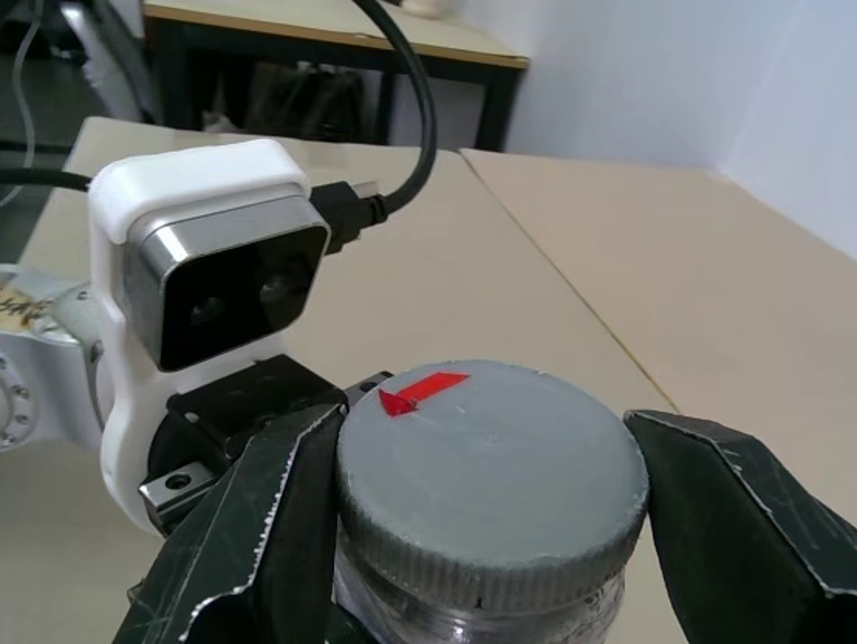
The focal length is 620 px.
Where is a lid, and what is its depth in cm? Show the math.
Position in the image: (495, 496)
Opposite edges: (341, 486), (647, 486)
Span in pixels = 647 − 341 = 306 px
Physical span ≈ 4.4 cm
Distance = focal length × physical span / span in pixels = 620 × 4.4 / 306 = 8.9 cm
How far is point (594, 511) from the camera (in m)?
0.082
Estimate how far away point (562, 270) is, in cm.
51.5
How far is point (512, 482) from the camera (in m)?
0.086
